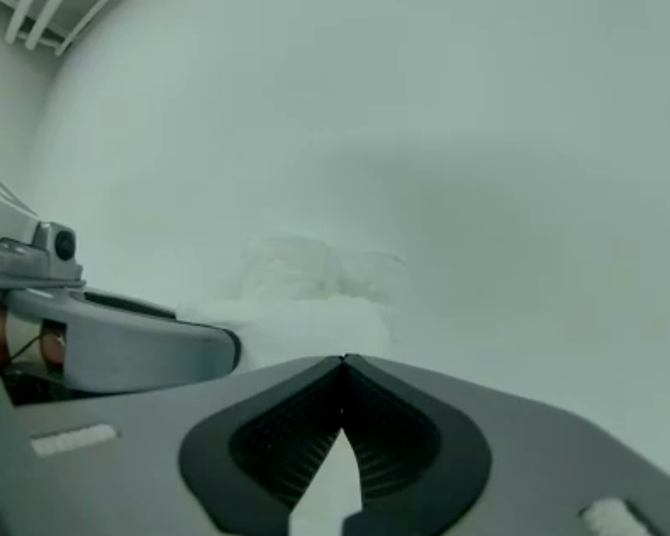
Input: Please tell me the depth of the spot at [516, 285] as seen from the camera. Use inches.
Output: 9.6 inches
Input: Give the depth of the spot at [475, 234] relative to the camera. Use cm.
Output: 25.6 centimeters
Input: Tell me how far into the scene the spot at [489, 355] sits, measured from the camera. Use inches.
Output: 10.2 inches
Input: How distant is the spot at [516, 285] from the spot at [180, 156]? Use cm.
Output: 54.7 centimeters
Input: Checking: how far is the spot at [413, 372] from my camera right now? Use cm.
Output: 9.5 centimeters
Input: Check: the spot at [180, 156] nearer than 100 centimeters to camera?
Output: yes
